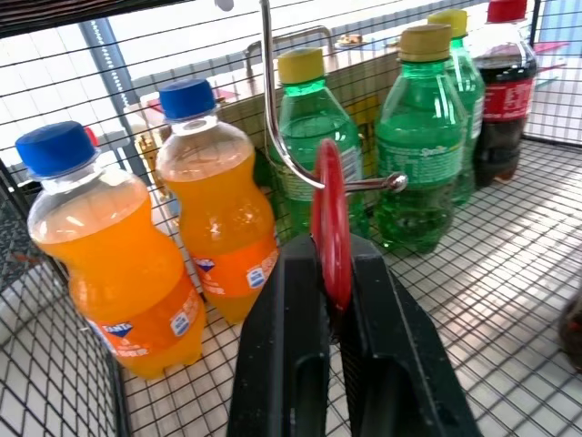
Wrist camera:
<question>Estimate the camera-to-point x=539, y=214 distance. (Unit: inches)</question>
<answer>12.0 in</answer>
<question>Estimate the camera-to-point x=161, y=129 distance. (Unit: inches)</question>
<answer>9.8 in</answer>
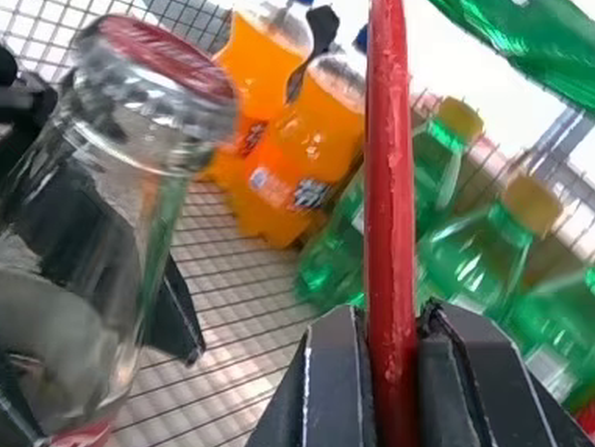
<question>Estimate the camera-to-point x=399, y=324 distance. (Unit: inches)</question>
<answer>3.0 in</answer>
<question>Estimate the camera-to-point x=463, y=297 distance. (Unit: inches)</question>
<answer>12.4 in</answer>
